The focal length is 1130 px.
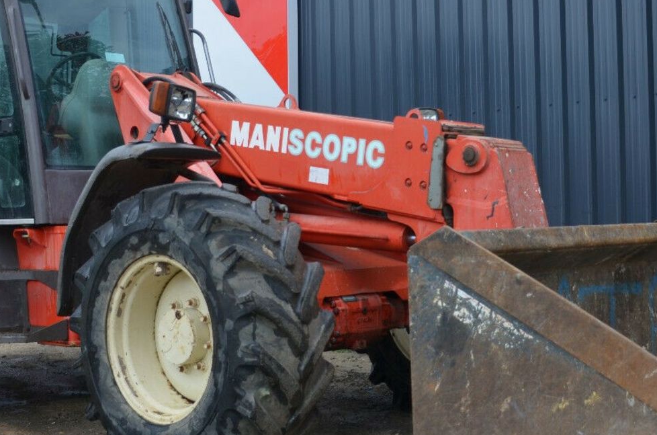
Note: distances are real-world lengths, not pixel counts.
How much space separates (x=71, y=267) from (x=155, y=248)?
2.73ft

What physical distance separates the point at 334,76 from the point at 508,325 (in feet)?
18.8

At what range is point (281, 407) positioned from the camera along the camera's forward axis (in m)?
4.46

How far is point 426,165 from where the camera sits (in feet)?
16.0

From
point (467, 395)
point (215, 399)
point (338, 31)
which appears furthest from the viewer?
point (338, 31)

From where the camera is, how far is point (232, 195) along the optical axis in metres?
4.80

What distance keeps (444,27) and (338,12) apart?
1122 millimetres

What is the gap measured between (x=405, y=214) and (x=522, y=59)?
320 cm

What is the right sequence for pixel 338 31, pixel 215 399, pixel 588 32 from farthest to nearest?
pixel 338 31
pixel 588 32
pixel 215 399

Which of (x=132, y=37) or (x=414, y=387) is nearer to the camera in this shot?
(x=414, y=387)

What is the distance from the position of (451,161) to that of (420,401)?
1384 millimetres

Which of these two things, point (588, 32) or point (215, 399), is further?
point (588, 32)

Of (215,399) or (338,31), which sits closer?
(215,399)

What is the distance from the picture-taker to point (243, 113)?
554 centimetres

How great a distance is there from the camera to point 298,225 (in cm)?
473

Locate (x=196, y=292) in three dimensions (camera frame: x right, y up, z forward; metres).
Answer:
(-0.57, -0.32, 4.89)

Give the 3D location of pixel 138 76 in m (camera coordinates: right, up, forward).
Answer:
(-0.99, 0.73, 5.90)

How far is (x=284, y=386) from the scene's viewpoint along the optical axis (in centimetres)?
443

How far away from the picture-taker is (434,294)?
376cm

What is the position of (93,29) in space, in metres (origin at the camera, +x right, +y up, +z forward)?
(-1.31, 1.05, 6.33)

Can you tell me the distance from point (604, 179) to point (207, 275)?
365 centimetres

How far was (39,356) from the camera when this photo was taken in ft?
31.2

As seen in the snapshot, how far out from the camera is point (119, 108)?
231 inches
